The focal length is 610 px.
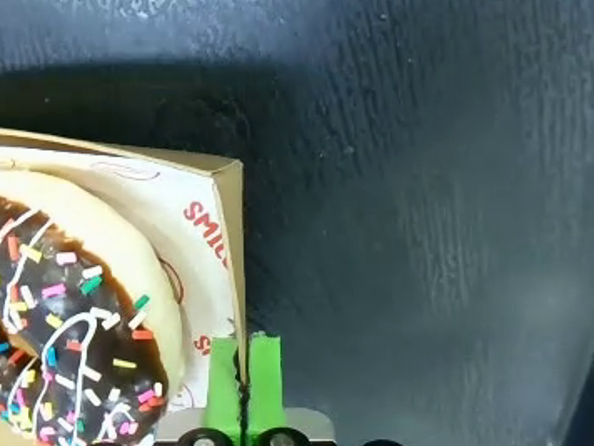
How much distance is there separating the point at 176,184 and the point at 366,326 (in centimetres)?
9.5

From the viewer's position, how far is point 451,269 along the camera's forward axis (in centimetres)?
18.9

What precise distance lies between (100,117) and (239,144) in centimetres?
4.2

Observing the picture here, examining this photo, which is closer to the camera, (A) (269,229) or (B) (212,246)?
(B) (212,246)

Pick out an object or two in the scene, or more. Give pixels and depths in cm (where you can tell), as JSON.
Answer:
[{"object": "black plastic tray", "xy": [399, 47], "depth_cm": 15.4}, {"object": "purple sprinkled donut", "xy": [40, 316], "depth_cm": 13.7}, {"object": "shallow brown cardboard box", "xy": [201, 169]}]

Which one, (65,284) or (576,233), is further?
(576,233)

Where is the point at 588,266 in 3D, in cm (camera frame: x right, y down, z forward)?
(9.7, 1.5, 18.5)

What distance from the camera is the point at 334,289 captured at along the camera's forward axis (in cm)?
19.6

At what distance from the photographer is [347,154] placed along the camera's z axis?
0.171 m

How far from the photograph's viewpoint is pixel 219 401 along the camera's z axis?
11.8 cm

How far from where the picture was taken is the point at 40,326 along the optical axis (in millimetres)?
138

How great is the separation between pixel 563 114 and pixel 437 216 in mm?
48

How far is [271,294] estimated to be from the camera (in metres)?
0.199

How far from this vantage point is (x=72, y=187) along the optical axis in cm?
13.8

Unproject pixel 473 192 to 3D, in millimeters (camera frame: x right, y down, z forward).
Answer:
(52, -9, 174)

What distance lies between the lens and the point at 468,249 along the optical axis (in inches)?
7.27

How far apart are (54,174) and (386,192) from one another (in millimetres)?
93

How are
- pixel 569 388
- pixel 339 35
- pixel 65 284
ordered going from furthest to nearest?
pixel 569 388 → pixel 339 35 → pixel 65 284
